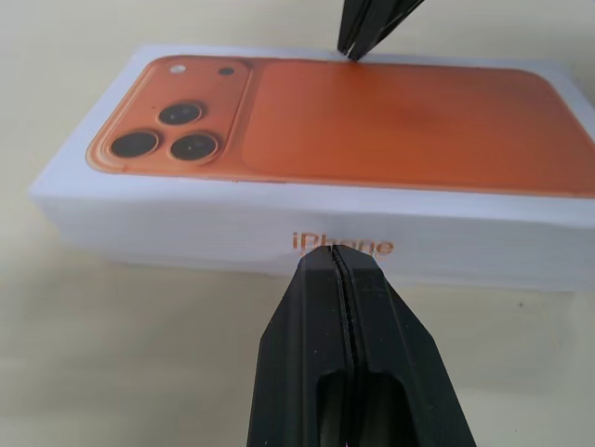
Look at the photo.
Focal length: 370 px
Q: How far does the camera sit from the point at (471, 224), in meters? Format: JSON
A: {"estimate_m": 0.09}
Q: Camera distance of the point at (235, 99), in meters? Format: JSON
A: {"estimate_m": 0.13}
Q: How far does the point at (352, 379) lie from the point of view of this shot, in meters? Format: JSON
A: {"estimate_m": 0.06}
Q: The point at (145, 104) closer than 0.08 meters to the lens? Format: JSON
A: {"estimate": false}
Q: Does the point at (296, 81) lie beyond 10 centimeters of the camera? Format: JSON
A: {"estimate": true}
